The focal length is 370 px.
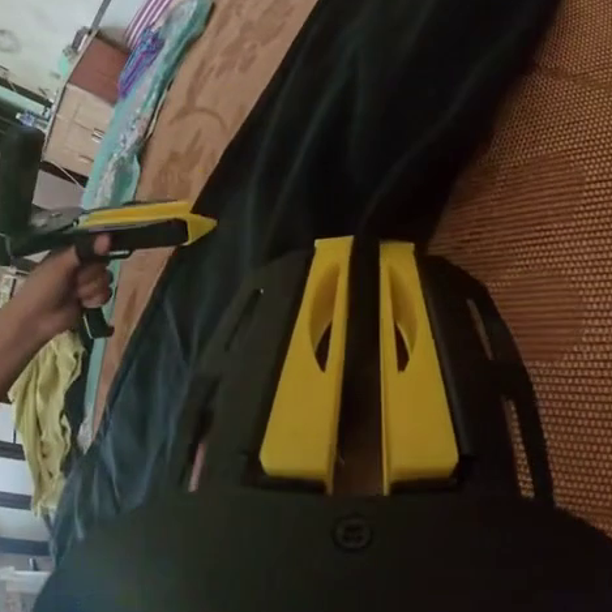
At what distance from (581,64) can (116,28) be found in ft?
8.195

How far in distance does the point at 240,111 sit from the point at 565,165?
386mm

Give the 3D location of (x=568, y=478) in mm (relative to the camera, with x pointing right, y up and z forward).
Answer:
(93, -68, 107)

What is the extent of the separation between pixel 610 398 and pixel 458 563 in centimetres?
10.3

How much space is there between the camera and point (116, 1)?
4.763ft

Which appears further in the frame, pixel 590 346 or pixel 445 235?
pixel 445 235

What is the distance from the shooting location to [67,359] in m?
0.702

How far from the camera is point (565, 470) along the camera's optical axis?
0.357 ft

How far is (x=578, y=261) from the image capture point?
0.118 m

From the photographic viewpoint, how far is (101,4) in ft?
4.808

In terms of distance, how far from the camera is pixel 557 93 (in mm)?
128

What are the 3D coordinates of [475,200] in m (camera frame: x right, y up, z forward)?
(0.080, 0.049, 0.158)

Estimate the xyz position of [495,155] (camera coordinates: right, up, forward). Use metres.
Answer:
(0.091, 0.071, 0.152)

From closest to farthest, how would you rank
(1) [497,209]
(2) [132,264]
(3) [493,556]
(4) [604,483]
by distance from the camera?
(3) [493,556]
(4) [604,483]
(1) [497,209]
(2) [132,264]

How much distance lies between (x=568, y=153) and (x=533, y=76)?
5.3 centimetres

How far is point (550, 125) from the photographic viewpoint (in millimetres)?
131

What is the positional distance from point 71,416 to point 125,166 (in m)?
0.563

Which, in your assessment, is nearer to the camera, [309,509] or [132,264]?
[309,509]

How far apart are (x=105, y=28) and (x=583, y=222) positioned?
2591 mm

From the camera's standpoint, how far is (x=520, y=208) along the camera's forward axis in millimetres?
140

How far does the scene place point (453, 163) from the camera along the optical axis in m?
0.162

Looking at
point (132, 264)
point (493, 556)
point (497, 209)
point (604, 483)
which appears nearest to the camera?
point (493, 556)
